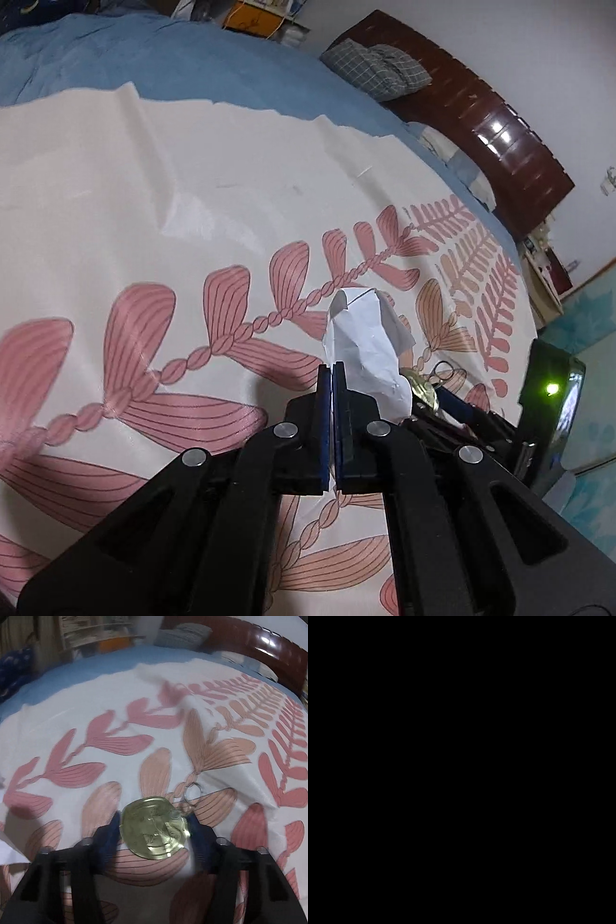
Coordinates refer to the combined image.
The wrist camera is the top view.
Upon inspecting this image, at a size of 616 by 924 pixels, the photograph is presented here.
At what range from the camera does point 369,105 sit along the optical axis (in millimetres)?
1056

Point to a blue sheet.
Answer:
(163, 61)

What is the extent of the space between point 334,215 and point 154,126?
0.241m

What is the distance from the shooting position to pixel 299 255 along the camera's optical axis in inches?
10.50

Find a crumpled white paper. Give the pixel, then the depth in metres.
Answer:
(367,346), 0.134 metres

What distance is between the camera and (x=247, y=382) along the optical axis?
0.543 ft

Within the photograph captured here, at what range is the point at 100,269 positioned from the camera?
13.8 cm

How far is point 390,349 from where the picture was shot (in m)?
0.139

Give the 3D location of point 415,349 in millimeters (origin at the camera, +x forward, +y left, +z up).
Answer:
(292, -114, -44)

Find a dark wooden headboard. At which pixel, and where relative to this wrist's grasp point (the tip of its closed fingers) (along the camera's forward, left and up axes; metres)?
[495,123], offset (1.124, -1.127, 1.180)

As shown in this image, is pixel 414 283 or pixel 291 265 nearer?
pixel 291 265

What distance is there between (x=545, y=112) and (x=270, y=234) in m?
2.117

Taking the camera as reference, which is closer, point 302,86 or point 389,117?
point 302,86

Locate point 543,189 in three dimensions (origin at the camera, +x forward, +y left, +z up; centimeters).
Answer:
(126.4, -145.9, 74.4)

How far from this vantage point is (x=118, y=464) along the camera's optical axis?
9.4 cm

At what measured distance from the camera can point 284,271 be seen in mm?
246

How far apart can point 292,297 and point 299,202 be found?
0.136 meters

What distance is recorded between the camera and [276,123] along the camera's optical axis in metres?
0.421

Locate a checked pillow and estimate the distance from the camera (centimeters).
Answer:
(376, 69), 115.0 centimeters

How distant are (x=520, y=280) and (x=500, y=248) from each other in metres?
0.130

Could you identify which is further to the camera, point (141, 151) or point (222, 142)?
point (222, 142)

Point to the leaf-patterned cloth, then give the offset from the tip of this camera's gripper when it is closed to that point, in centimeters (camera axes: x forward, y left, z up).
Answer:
[140,200], offset (5.6, 14.0, 11.5)
